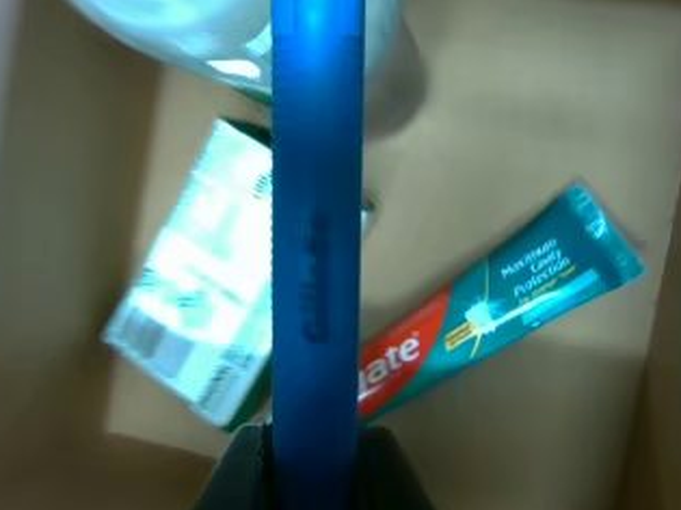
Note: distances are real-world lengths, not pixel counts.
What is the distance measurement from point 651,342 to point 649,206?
43 mm

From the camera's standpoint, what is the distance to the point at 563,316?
0.235 m

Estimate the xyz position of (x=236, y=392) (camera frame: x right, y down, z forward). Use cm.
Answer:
(-3.4, 4.4, 22.6)

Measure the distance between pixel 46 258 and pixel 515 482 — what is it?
0.546ft

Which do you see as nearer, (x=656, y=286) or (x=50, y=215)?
(x=50, y=215)

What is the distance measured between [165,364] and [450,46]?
143 millimetres

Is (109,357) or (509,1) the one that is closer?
(509,1)

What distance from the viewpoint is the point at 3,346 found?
0.190m

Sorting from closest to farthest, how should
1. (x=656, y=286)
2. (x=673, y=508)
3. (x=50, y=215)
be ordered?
(x=673, y=508), (x=50, y=215), (x=656, y=286)

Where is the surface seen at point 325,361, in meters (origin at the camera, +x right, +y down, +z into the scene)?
(-0.002, 0.012, 0.078)

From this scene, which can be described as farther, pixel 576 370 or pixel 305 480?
pixel 576 370

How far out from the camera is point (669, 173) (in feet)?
0.746

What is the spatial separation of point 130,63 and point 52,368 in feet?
0.334

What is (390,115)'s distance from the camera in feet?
0.755

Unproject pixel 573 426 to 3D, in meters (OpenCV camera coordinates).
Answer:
(0.076, 0.056, 0.236)

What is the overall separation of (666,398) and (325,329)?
15.8 cm

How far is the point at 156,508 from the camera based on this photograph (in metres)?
0.213

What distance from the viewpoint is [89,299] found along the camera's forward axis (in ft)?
0.770

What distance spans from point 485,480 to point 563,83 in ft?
0.442

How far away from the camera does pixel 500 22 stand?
0.233 m

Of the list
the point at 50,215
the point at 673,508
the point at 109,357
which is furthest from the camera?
the point at 109,357

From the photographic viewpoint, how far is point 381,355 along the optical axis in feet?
0.744

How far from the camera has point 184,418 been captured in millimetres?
258
